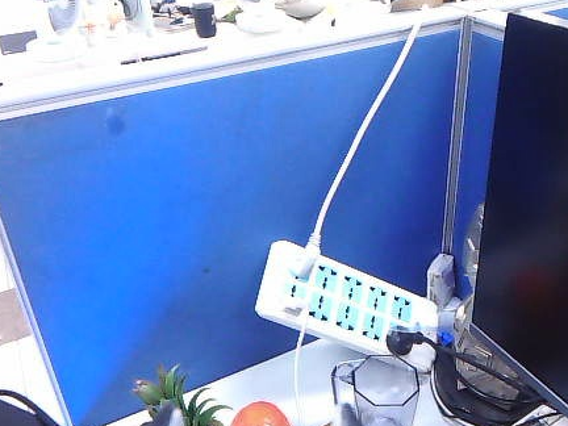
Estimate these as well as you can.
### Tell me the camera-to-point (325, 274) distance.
794 mm

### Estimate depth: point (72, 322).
712 mm

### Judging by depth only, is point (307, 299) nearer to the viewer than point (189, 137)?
no

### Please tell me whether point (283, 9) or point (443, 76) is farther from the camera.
point (283, 9)

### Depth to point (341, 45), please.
676 mm

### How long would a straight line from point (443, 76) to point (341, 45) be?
175 mm

